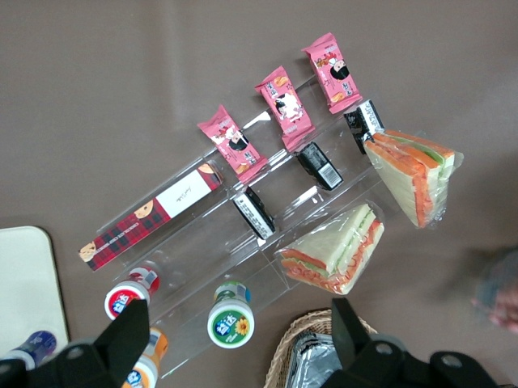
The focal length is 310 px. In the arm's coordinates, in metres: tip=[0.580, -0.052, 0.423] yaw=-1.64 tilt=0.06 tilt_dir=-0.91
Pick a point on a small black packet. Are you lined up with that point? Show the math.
Small black packet: pixel (312, 158)
Going straight down, the gripper lands at: (247, 214)
Gap right in the image ≈ 0.093 m
Gap up in the image ≈ 0.079 m
Image right, in the arm's axes = (cos(yaw), sin(yaw)) = (cos(-1.64), sin(-1.64)) = (-0.069, -0.998)
Image up, in the arm's axes = (-sin(yaw), cos(yaw)) = (0.998, -0.069)
Move = gap right × image right + gap up × image up = 0.093 × (-0.069, -0.998) + 0.079 × (0.998, -0.069) = (0.072, -0.098) m
New position = tip + move = (0.580, -0.052) + (0.072, -0.098) = (0.652, -0.150) m
Distance to move = √(0.072² + (-0.098)²) = 0.122 m
Lined up (within 0.02 m)? 0.122 ≥ 0.02, so no
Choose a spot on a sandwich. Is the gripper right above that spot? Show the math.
Sandwich: pixel (328, 259)
Going straight down, the gripper lands at: (247, 214)
Gap right in the image ≈ 0.090 m
Gap up in the image ≈ -0.036 m
Image right, in the arm's axes = (cos(yaw), sin(yaw)) = (cos(-1.64), sin(-1.64)) = (-0.069, -0.998)
Image up, in the arm's axes = (-sin(yaw), cos(yaw)) = (0.998, -0.069)
Move = gap right × image right + gap up × image up = 0.090 × (-0.069, -0.998) + (-0.036) × (0.998, -0.069) = (-0.042, -0.087) m
New position = tip + move = (0.580, -0.052) + (-0.042, -0.087) = (0.538, -0.139) m
Distance to move = √((-0.042)² + (-0.087)²) = 0.097 m
Lined up (within 0.02 m)? 0.097 ≥ 0.02, so no
